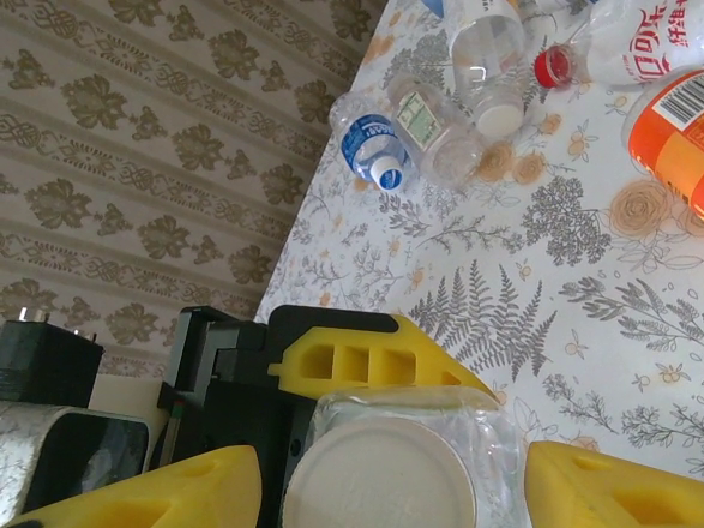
1. What forward distance along the gripper's pointing direction separates the fingertips from the orange-label bottle at <699, 135>?
Around 17.1 centimeters
2. how to center the jaws on the white bottle at <486, 35>? left or right, up or down, how much
Right 8.5 centimeters and up 9.9 centimeters
3. What is the two-direction offset between the gripper axis and the orange-label bottle at <699, 135>?
Right 15.6 centimeters and up 4.3 centimeters
4. Is the gripper going to be short of the white bottle at <486, 35> even after moving 80 centimeters in the direction it points?
No
